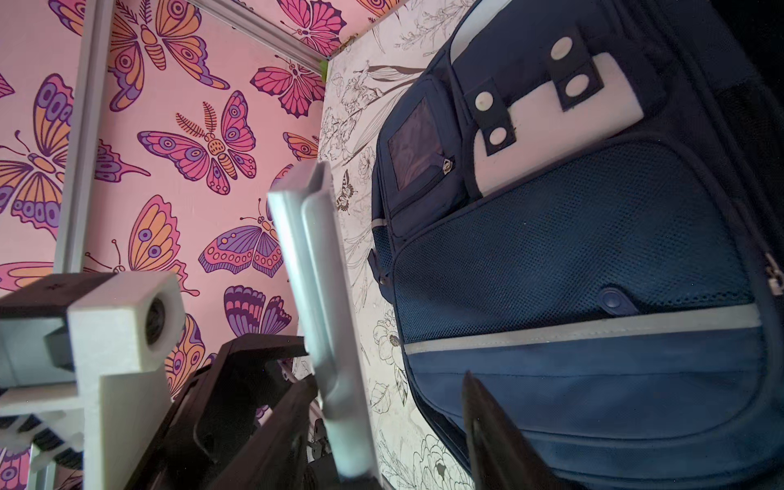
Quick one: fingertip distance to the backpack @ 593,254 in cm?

15.9

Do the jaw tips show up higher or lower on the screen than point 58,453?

higher

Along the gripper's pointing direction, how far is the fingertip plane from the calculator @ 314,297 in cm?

0.7

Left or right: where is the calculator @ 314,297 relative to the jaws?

left

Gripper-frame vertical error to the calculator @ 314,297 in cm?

3.4 up

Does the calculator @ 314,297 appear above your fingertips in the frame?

yes

